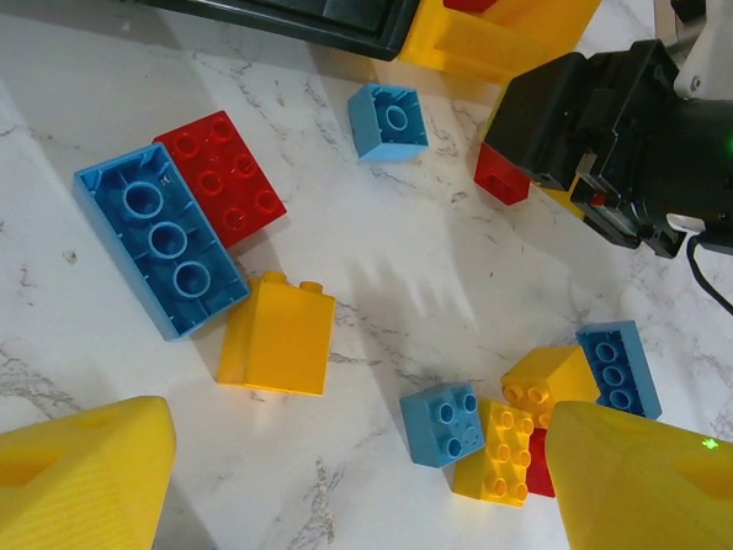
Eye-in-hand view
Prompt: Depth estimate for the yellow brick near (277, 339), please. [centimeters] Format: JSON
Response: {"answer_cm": 17.3}

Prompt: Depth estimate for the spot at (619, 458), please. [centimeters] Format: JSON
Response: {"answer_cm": 7.1}

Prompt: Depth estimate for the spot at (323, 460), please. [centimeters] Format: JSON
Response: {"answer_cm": 20.9}

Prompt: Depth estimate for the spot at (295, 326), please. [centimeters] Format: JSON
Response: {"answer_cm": 17.7}

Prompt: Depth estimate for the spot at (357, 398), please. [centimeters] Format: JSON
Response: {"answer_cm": 22.3}

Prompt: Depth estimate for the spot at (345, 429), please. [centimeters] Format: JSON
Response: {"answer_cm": 21.7}

